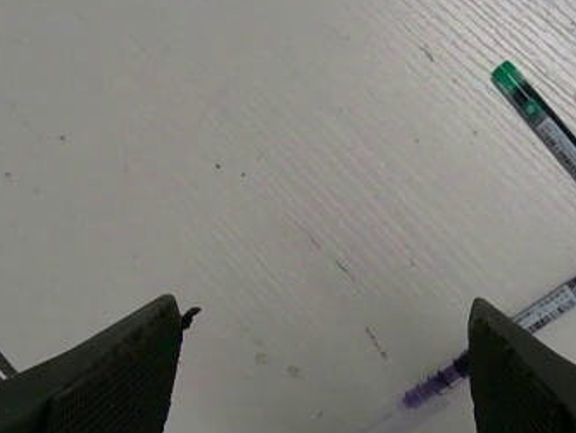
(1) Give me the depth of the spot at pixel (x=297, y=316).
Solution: 30.2 centimetres.
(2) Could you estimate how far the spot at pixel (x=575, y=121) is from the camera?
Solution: The depth is 26.7 centimetres.
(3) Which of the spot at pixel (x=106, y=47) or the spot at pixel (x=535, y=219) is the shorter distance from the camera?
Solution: The spot at pixel (x=535, y=219) is nearer.
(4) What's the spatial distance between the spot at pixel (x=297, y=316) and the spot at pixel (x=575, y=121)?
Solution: Somewhere around 14.5 centimetres.
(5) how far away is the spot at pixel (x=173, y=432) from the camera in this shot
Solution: 32.1 centimetres from the camera.
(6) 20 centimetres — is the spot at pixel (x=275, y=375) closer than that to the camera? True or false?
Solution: False.
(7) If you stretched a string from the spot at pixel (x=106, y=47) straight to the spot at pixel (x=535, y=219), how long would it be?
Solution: Around 21.2 centimetres.
